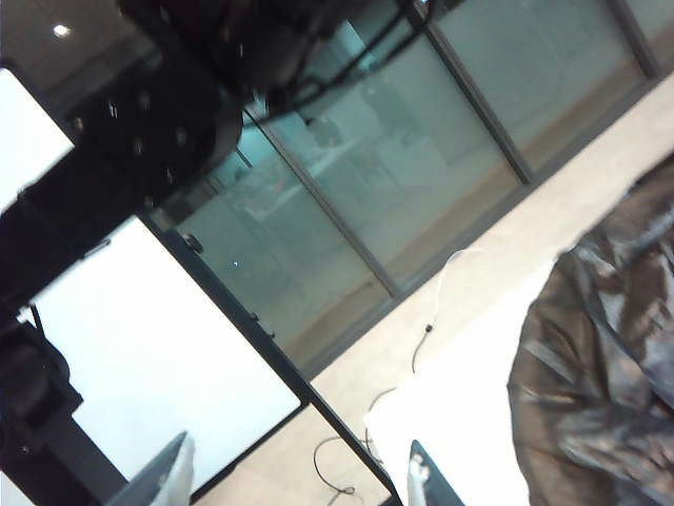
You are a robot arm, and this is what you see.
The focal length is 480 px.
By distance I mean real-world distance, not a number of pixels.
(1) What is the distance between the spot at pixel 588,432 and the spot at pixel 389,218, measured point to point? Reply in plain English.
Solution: As the crow flies, the spot at pixel 588,432 to the spot at pixel 389,218 is 2.85 m.
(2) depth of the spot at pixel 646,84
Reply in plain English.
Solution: In camera coordinates, the spot at pixel 646,84 has a depth of 3.06 m.
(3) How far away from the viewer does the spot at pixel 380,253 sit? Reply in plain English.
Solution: The depth of the spot at pixel 380,253 is 2.98 m.
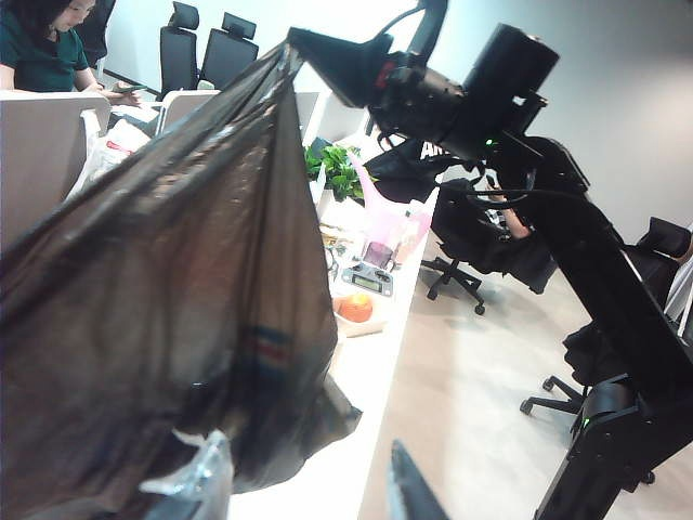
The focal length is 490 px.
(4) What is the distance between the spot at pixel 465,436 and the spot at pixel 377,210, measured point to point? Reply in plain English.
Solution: As the crow flies, the spot at pixel 465,436 to the spot at pixel 377,210 is 1.22 m.
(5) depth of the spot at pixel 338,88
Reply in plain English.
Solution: In camera coordinates, the spot at pixel 338,88 has a depth of 0.41 m.
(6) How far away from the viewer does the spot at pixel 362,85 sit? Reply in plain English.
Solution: The depth of the spot at pixel 362,85 is 0.41 m.
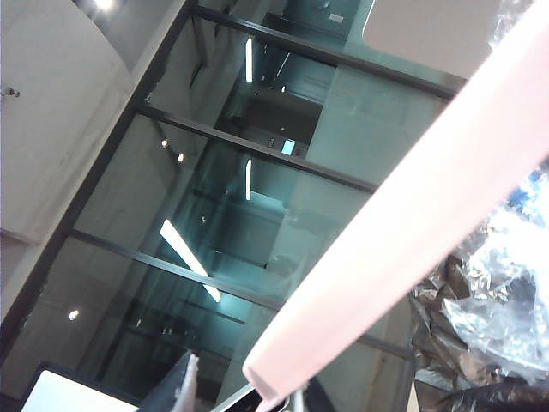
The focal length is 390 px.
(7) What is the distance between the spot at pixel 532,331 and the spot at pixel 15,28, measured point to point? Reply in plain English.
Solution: As the crow flies, the spot at pixel 532,331 to the spot at pixel 15,28 is 2.54 m.
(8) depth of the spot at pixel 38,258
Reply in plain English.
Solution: In camera coordinates, the spot at pixel 38,258 has a depth of 2.63 m.
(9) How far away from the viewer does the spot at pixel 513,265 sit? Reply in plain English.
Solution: The depth of the spot at pixel 513,265 is 0.16 m.
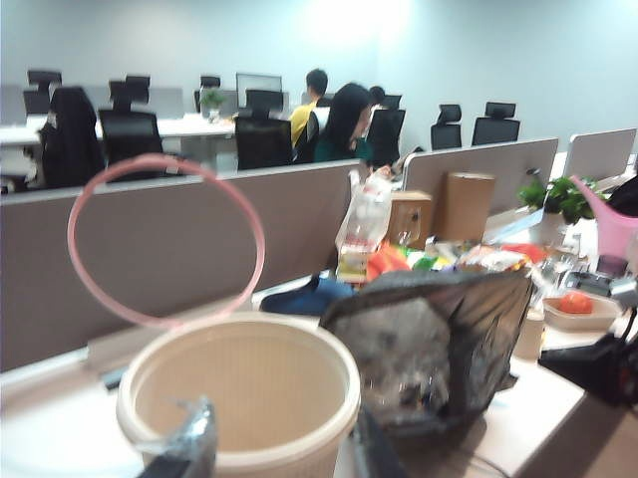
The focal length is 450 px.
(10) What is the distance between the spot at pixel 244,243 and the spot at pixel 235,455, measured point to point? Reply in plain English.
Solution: As the crow flies, the spot at pixel 244,243 to the spot at pixel 235,455 is 0.73 m.
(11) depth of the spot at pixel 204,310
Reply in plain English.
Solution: In camera coordinates, the spot at pixel 204,310 has a depth of 1.04 m.
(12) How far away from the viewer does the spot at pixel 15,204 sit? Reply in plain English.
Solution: The depth of the spot at pixel 15,204 is 0.74 m.
